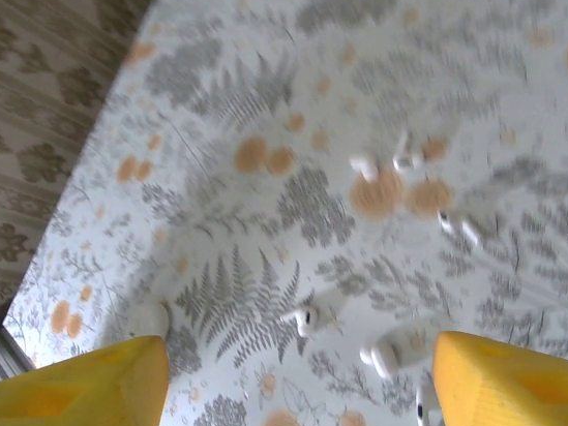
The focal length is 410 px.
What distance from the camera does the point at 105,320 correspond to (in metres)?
0.46

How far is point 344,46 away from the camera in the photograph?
376 mm

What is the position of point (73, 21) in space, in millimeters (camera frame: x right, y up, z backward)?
(-342, 313, -652)

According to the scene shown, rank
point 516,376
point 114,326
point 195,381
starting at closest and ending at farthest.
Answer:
point 516,376
point 195,381
point 114,326

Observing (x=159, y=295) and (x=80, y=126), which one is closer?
(x=159, y=295)

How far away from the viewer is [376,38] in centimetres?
35.6

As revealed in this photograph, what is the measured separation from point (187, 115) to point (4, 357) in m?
0.42

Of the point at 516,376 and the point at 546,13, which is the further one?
the point at 546,13

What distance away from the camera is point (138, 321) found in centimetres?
39.4

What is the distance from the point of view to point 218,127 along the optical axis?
1.471 ft

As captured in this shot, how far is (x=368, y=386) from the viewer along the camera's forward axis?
0.27 meters

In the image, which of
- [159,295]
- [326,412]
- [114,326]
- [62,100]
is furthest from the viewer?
[62,100]

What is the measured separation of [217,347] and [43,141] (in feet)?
1.68

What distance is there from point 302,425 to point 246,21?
0.43 meters

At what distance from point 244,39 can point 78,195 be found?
33.2 cm

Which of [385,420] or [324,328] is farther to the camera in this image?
[324,328]

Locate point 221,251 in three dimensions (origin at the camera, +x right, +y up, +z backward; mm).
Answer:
(-58, -36, -386)

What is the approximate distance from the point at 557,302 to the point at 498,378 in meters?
0.19

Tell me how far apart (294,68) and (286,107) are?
0.04 meters

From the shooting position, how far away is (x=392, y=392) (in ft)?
0.85

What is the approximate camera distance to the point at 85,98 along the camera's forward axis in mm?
692

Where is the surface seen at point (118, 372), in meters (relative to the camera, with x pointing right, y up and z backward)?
(-0.030, -0.029, -0.075)

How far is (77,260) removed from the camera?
0.54 meters
